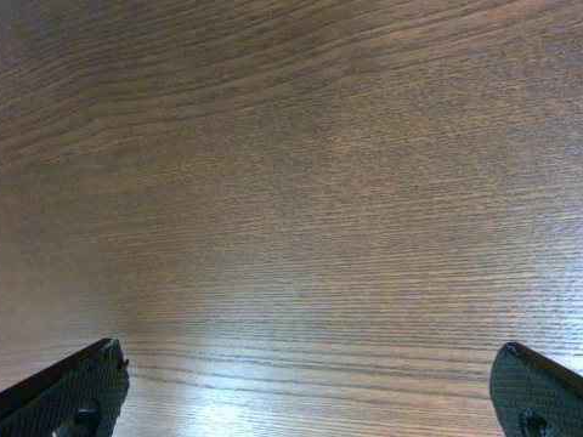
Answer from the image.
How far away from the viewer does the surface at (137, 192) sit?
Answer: 242 mm.
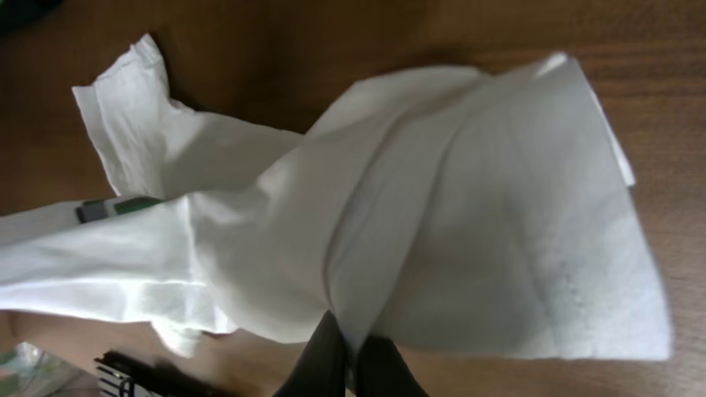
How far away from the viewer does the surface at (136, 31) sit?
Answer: 359 mm.
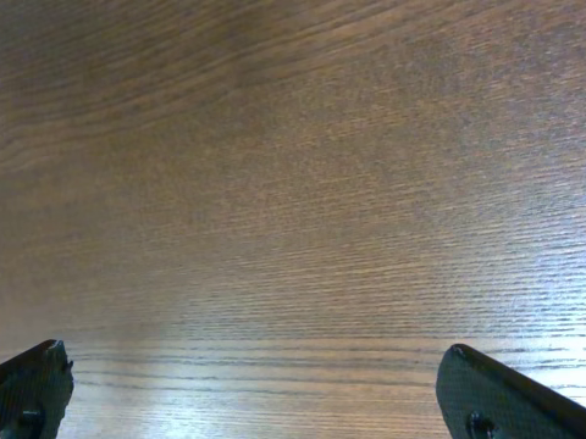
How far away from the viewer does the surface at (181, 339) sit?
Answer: 242 mm.
